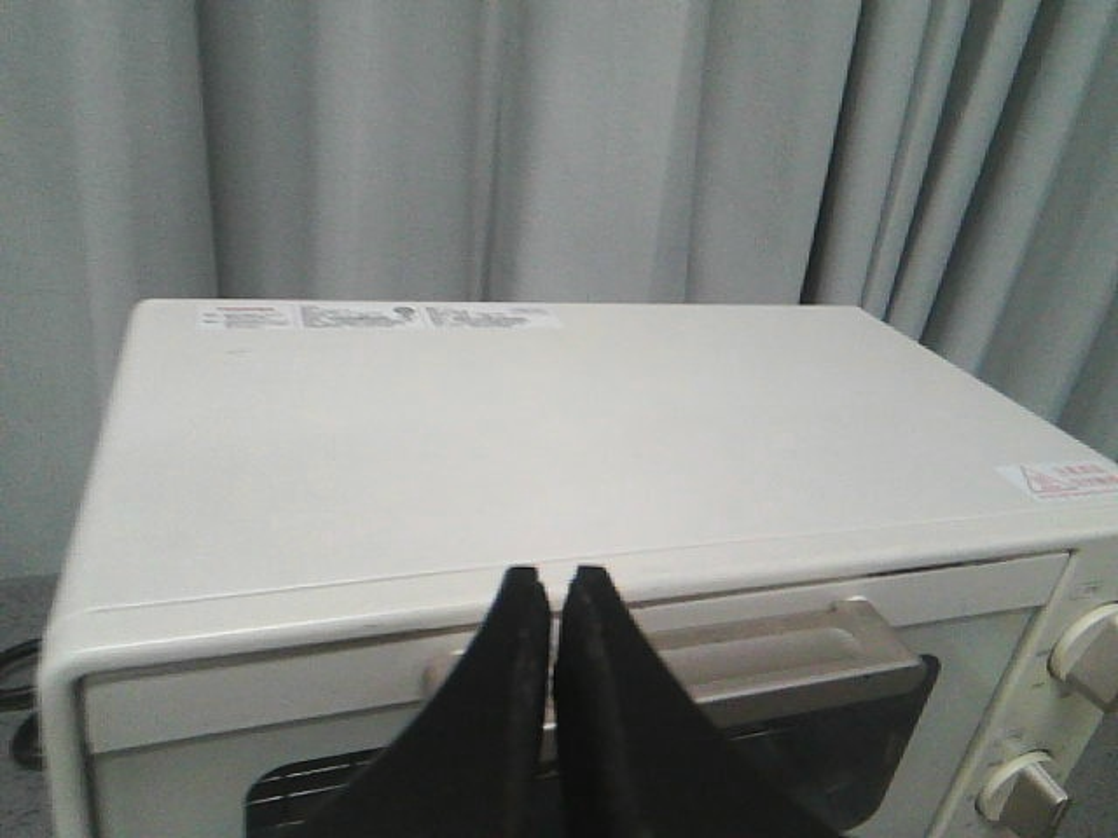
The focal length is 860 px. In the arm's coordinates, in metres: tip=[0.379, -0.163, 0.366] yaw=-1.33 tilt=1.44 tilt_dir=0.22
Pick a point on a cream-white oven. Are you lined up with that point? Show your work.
Cream-white oven: pixel (806, 498)
Where the gripper would land if it went straight down: below the picture
Gap right in the picture ≈ 0.092 m
Gap up in the picture ≈ 0.138 m
Picture right, in the arm's axes = (cos(yaw), sin(yaw)) = (cos(-1.33), sin(-1.33)) = (0.238, -0.971)
Picture up, in the arm's axes = (-sin(yaw), cos(yaw)) = (0.971, 0.238)
Move = gap right × picture right + gap up × picture up = 0.092 × (0.238, -0.971) + 0.138 × (0.971, 0.238) = (0.156, -0.056) m
Target = tip + move = (0.379, -0.163) + (0.156, -0.056) = (0.535, -0.219) m
Length of the move = √(0.156² + (-0.056)²) = 0.166 m
Lined up (within 0.02 m)? 0.166 ≥ 0.02, so no
